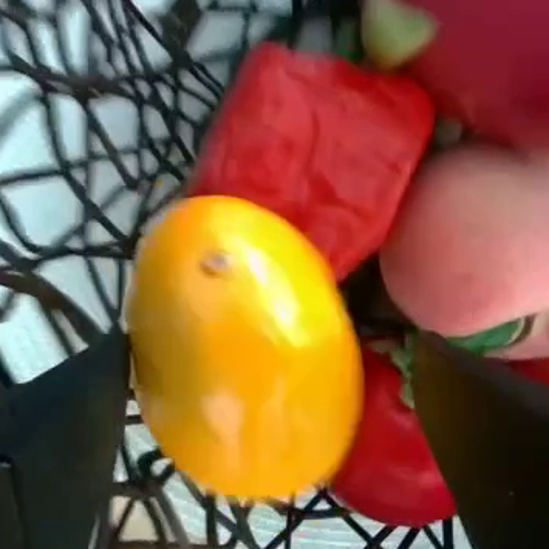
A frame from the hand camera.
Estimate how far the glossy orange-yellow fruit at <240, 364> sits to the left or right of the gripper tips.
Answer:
1.0 centimeters left
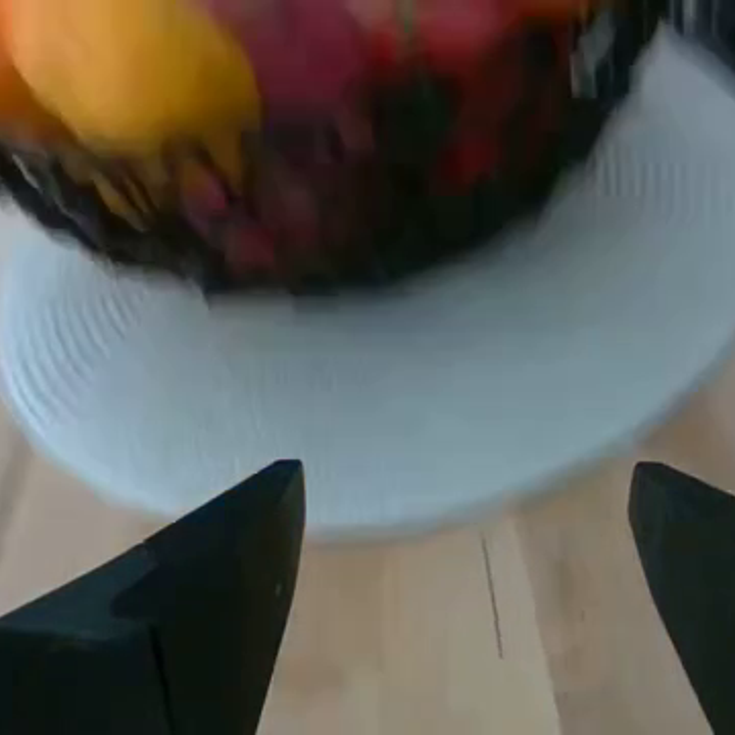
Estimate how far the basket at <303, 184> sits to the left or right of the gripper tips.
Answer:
4.3 centimeters left
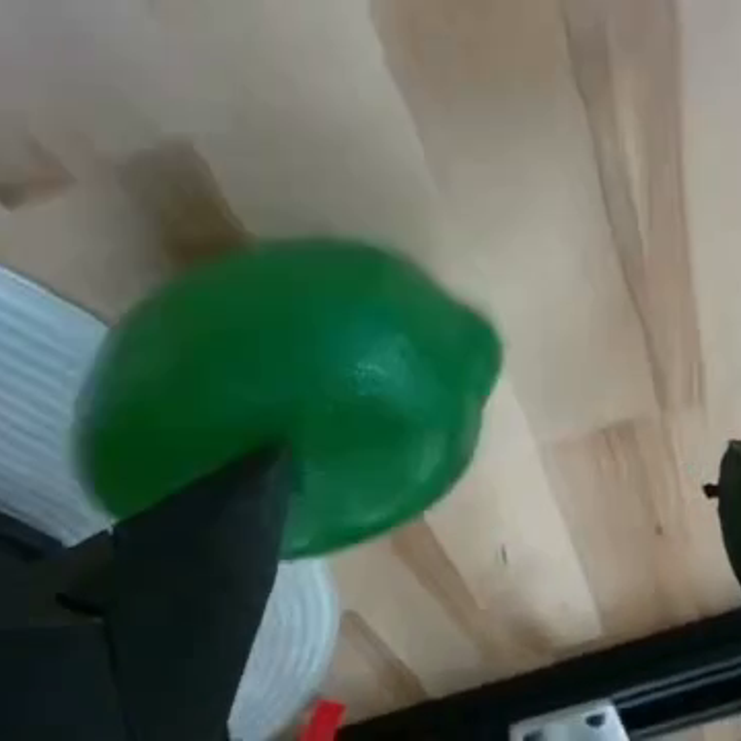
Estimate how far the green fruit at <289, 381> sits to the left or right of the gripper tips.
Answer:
4.0 centimeters left
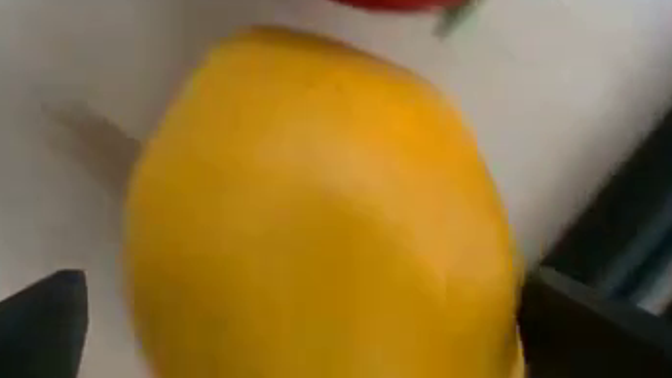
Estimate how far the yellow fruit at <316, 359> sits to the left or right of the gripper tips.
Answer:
0.1 centimeters left
